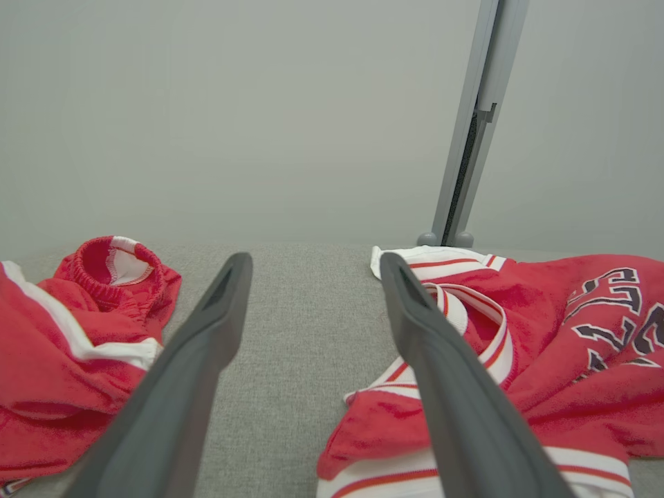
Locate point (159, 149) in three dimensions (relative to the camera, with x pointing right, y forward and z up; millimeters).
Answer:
(-316, 604, 181)

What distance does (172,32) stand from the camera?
0.52 m

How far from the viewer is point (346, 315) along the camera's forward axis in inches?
10.87

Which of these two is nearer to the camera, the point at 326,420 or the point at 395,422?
the point at 395,422

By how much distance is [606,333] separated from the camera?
0.21m

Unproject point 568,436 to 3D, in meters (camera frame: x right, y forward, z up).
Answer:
(0.124, 0.177, -0.099)

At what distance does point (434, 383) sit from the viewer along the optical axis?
0.223ft

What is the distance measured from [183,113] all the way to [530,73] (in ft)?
2.01

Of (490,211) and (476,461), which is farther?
(490,211)

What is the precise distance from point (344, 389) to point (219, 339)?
15.4cm

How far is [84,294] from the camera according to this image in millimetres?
237

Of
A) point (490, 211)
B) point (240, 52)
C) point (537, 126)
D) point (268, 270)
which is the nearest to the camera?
point (268, 270)

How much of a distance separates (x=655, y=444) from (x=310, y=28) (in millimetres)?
614

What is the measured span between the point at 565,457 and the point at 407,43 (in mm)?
583

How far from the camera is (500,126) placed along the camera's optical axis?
24.80 inches

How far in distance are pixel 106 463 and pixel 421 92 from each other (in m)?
0.65

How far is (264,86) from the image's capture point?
56.6 centimetres

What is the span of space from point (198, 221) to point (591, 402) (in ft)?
2.15

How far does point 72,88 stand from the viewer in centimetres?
54.5

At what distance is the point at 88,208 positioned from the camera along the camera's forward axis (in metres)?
0.65

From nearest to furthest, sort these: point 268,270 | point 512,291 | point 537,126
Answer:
point 512,291, point 268,270, point 537,126

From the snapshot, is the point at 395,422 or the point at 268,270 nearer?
the point at 395,422

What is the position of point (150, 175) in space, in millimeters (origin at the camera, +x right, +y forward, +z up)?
(-343, 625, 138)
